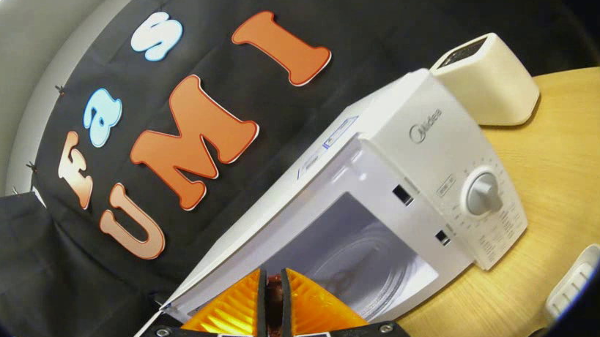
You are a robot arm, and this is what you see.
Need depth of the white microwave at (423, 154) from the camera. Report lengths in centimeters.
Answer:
Roughly 14.9 cm from the viewpoint.
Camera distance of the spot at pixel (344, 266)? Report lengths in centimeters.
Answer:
Its depth is about 37.3 cm.
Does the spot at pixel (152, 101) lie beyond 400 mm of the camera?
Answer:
yes
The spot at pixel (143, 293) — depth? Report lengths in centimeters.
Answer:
About 81.7 cm from the camera.
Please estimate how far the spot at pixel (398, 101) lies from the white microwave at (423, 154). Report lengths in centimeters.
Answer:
Around 4.4 cm.
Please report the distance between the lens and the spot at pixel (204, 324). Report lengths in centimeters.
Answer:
7.2 cm.
